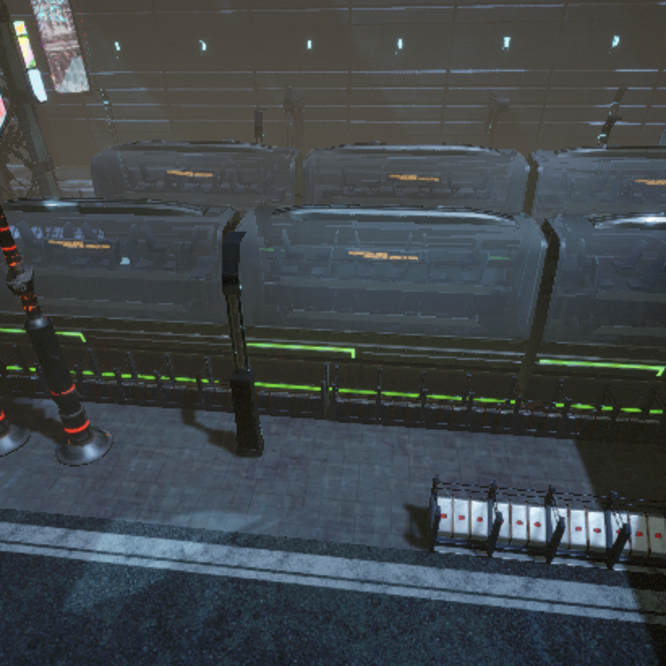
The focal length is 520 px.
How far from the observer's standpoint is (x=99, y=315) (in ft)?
50.3

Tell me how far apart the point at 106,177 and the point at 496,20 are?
2392 cm

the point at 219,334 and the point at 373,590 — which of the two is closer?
the point at 373,590

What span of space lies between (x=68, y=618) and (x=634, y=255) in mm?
16249

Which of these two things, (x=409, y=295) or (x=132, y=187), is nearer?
(x=409, y=295)

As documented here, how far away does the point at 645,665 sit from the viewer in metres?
8.99

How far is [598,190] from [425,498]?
14434 mm

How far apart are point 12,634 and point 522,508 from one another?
413 inches

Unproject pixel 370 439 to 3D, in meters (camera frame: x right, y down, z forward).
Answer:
(0.99, 2.92, 13.84)

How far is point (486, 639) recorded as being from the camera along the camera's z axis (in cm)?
934

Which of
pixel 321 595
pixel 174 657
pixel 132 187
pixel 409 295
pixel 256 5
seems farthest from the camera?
pixel 256 5

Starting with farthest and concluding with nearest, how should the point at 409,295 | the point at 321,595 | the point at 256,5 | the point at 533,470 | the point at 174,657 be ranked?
the point at 256,5, the point at 409,295, the point at 533,470, the point at 321,595, the point at 174,657

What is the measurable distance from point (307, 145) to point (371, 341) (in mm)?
24953

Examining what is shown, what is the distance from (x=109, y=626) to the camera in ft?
30.9

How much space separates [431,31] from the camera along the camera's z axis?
1258 inches

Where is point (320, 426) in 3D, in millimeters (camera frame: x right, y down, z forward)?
(-379, 2653, 14266)

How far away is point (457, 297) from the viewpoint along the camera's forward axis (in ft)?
54.4

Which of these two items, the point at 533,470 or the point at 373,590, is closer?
the point at 373,590

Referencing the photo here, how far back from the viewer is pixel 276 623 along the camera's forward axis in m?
9.53

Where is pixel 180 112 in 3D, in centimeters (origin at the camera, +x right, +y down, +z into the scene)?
(-1024, -1459, 3544)

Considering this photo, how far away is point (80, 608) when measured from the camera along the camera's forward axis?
9.71m

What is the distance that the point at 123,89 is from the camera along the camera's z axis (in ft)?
115

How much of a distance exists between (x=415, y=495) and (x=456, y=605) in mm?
2788
